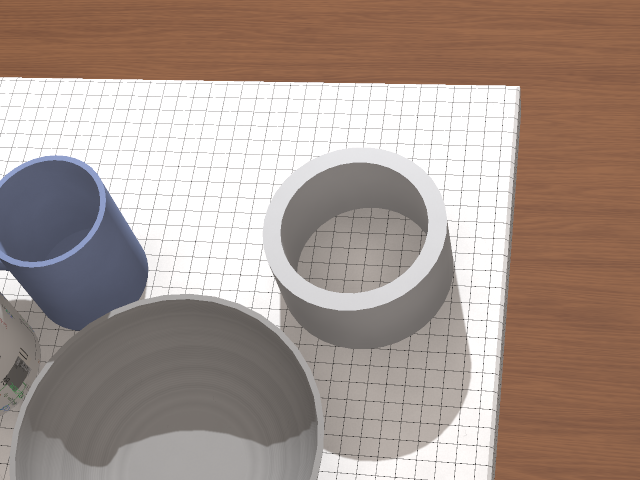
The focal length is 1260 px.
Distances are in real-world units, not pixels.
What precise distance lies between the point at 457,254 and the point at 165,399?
0.17 m

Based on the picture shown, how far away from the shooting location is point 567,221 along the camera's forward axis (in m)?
1.64

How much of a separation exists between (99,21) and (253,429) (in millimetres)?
1391

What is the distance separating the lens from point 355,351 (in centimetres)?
66.1

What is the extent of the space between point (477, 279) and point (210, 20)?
1.30 metres

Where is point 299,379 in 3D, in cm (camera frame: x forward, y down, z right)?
(62.2, 6.9, -1.0)

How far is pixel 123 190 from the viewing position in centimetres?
73.4

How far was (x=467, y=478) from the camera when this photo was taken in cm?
61.9

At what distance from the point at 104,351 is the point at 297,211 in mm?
124

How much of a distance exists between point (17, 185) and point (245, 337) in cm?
14.6

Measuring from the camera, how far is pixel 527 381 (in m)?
1.55

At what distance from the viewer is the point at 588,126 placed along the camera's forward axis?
1.70m

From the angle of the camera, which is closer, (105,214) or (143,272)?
(105,214)

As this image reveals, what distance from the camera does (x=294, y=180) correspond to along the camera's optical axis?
2.167 feet

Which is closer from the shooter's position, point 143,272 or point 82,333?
point 82,333

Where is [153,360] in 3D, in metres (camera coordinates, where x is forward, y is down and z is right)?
(0.660, 0.063, -0.087)

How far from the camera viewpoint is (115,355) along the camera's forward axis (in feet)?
2.15

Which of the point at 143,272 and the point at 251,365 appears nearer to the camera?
the point at 251,365

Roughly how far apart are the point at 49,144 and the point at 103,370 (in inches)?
6.71

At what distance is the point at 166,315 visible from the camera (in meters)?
0.65

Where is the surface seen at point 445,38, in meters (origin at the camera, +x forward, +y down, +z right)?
(1.811, -0.289, 0.180)
